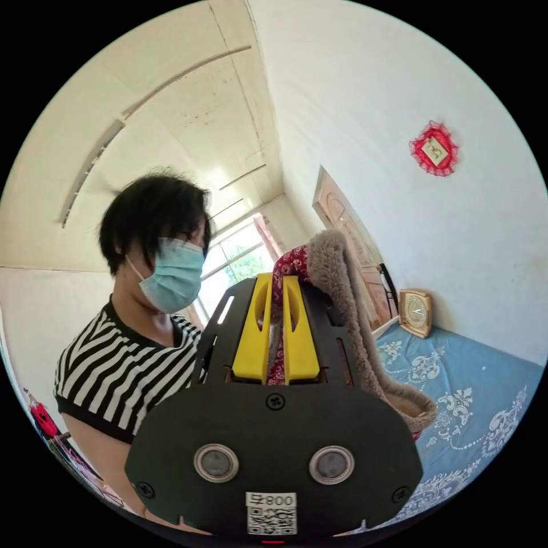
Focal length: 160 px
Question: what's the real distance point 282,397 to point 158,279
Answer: 248 mm.

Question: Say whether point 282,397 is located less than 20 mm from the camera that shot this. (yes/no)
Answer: No.

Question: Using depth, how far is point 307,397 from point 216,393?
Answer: 32 mm.

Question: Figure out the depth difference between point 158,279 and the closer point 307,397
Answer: 164 mm.

